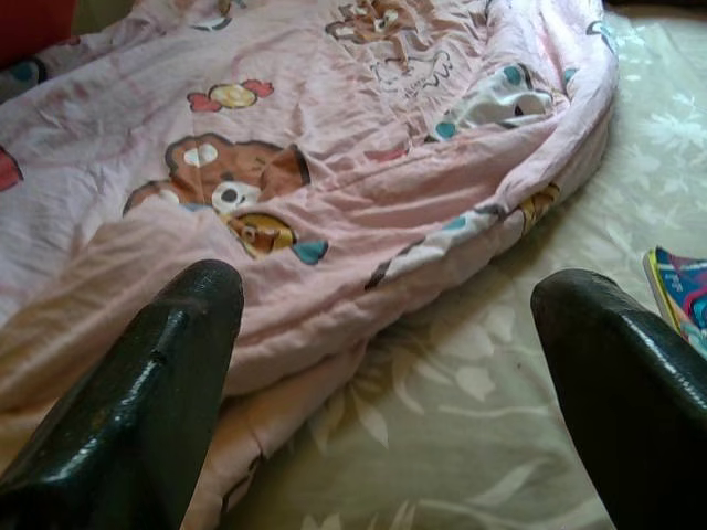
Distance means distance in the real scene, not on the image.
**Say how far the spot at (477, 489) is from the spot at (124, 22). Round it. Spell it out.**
Thirty-four inches.

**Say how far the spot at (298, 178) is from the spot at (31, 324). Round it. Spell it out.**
Twelve inches.

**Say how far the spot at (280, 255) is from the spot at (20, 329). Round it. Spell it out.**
Seven inches.

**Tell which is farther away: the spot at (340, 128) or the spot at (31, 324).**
The spot at (340, 128).

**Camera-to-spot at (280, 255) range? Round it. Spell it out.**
Fourteen inches.

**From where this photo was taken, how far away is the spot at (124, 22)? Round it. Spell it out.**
Twenty-nine inches.

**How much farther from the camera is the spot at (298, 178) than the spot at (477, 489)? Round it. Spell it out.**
Eight inches.

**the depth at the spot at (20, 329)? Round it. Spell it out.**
Eleven inches.

